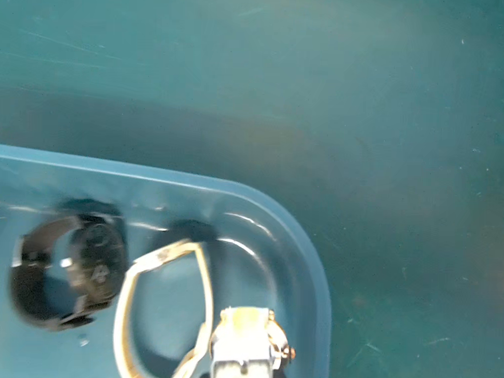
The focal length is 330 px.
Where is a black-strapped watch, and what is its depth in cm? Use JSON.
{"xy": [92, 260], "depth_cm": 16.6}
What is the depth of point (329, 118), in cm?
21.7
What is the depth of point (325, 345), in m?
0.134
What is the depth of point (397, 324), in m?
0.192
